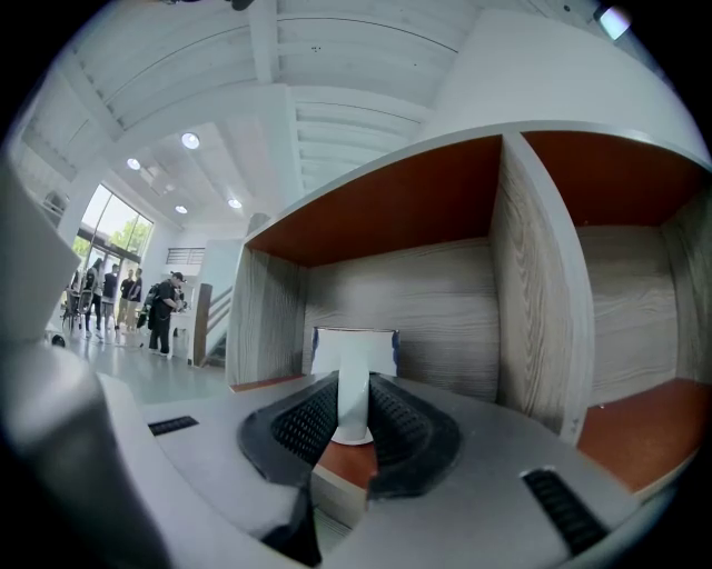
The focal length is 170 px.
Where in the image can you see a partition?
[535, 290]

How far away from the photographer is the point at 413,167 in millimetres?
97

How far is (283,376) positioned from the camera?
257 millimetres

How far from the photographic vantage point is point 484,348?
0.499ft

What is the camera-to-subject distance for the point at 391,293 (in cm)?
22.5

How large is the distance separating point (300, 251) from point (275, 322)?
0.124 meters

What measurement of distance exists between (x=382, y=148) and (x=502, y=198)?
1.985 metres

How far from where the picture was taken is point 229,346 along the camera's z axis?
19.2cm

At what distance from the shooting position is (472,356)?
158 millimetres

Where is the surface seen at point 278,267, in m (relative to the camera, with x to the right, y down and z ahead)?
(-0.136, -0.041, 0.272)

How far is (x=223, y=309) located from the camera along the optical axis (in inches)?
100.17

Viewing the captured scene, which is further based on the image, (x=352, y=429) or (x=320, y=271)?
(x=320, y=271)

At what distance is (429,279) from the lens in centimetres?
19.9

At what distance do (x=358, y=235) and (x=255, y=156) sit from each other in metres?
3.930

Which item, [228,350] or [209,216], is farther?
[209,216]

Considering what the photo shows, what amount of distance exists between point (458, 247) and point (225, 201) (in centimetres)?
556.1

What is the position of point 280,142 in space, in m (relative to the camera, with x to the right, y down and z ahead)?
(-0.700, -1.350, 1.156)

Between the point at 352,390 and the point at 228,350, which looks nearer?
the point at 352,390
